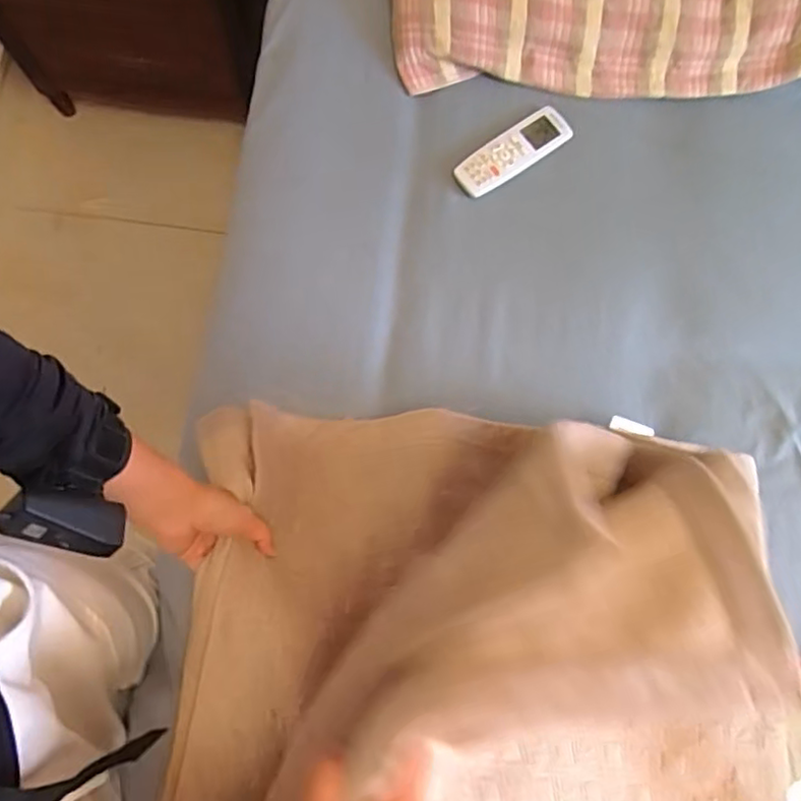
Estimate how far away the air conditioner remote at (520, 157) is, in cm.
78.4
